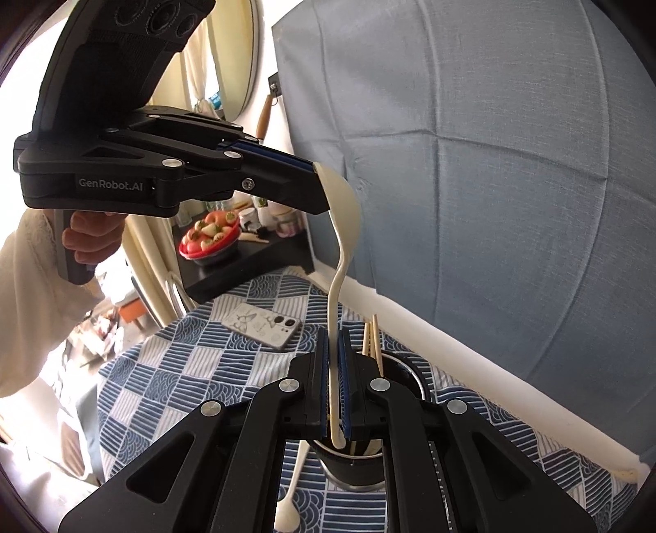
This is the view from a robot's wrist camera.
> For this image, is the camera closer to the cream spoon located at (342, 229) or not, when compared with the red bowl located at (210, 242)? Return a boolean.
True
> For this image, is the camera closer to the grey backdrop located at (493, 183) or not, when compared with the blue patterned cloth located at (196, 370)? Return a boolean.
True
> For this image, is the camera closer to the phone located at (261, 326) or not, when compared with the black cup located at (357, 466)? Return a boolean.
False
> For this image, is the camera closer to the spot at pixel (363, 299) or not, when compared with the spot at pixel (150, 443)? Return a boolean.
False
> For this image, is the camera closer to the spot at pixel (511, 329) or not, when compared with the spot at pixel (406, 321)? Return a boolean.
True
> For this image, is the camera closer to the spot at pixel (412, 135) or not, when compared with the spot at pixel (235, 388)? Return a boolean.
True
> how far away is the spot at pixel (521, 128) from the camera in this shot
[millimetres] Number only.
163
